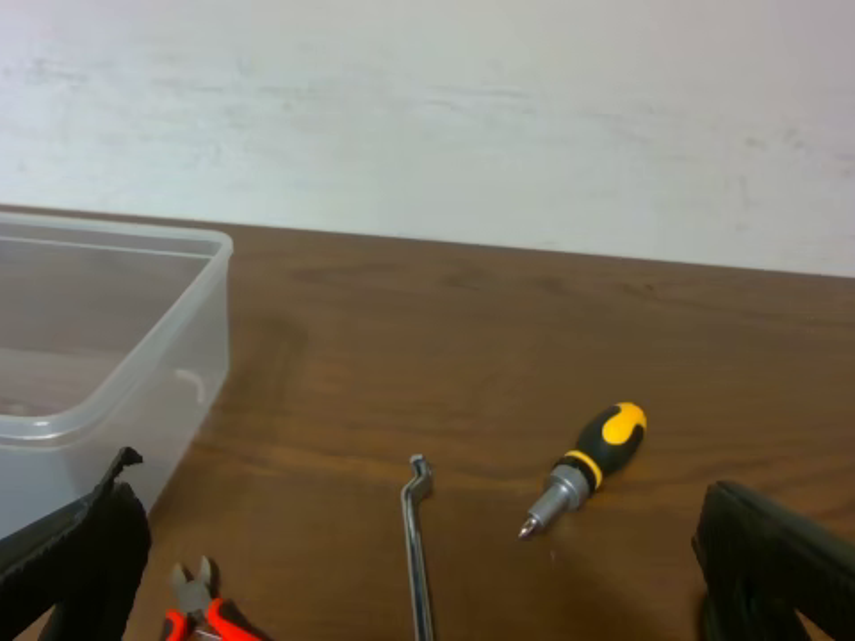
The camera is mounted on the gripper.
(1) What's the spatial distance between the pliers @ (202, 606) and the black-and-yellow screwdriver @ (610, 438) (cm)? Tell me briefly.
Solution: About 22.6 cm.
(2) Please work out how wide the black-and-yellow screwdriver @ (610, 438) is. Report lengths in cm. Tell me briefly.
Solution: About 2.6 cm across.
(3) How far away does the black-and-yellow screwdriver @ (610, 438) sit from the point where this was shot (cm)? Tell me briefly.
Solution: 33.0 cm or so.
(4) Which is nearer to us in this shot, the pliers @ (202, 606) or the box @ (40, 323)? Tell me briefly.
Solution: Should be the pliers.
